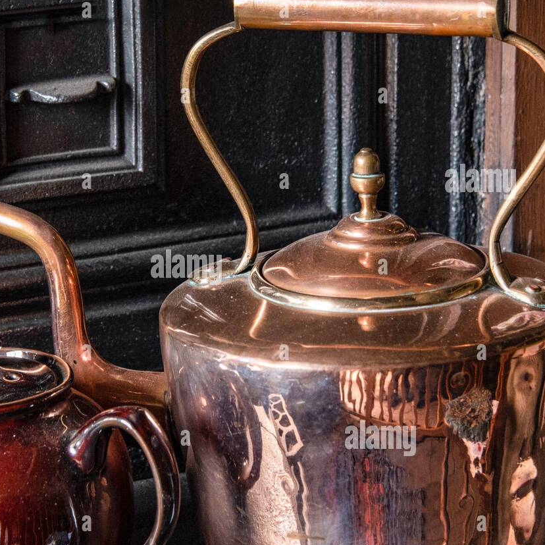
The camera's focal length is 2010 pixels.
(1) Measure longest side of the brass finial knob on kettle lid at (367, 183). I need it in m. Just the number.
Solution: 0.034
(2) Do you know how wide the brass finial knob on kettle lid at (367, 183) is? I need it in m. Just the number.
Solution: 0.016
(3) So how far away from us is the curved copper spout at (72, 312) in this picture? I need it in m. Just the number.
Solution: 1.006
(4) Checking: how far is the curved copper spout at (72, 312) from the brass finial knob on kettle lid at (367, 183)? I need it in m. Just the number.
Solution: 0.166
